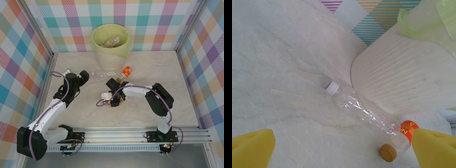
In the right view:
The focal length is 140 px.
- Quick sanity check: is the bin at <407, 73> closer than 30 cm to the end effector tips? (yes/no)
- yes
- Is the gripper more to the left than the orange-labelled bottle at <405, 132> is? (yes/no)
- yes
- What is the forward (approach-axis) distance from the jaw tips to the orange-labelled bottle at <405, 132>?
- 8.5 in
